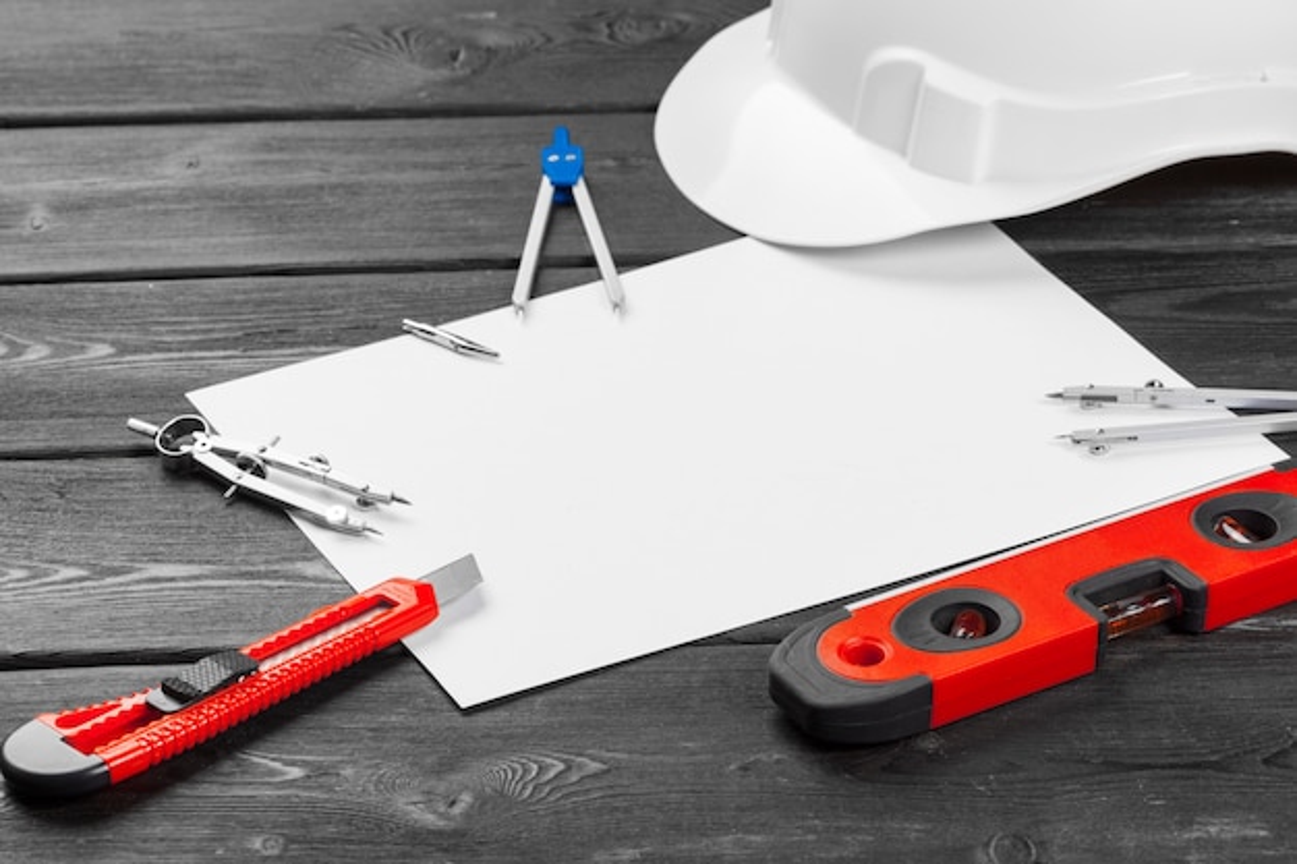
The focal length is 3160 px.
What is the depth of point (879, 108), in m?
1.17
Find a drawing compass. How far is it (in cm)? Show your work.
Position in the image: (260, 469)
Edges: (127, 421), (409, 502)
Span in the image = √((409 − 127)² + (502 − 421)²) = 293 px
Physical span ≈ 9.6 cm
Depth = focal length × physical span / span in the image = 3160 × 9.6 / 293 = 103.5 cm
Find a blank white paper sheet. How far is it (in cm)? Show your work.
Position in the image: (722, 442)
Edges: (216, 425), (1277, 450)
Span in the image = √((1277 − 216)² + (450 − 425)²) = 1061 px
Physical span ≈ 35.6 cm
Depth = focal length × physical span / span in the image = 3160 × 35.6 / 1061 = 106.0 cm
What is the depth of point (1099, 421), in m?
1.06
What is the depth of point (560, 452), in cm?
105.7
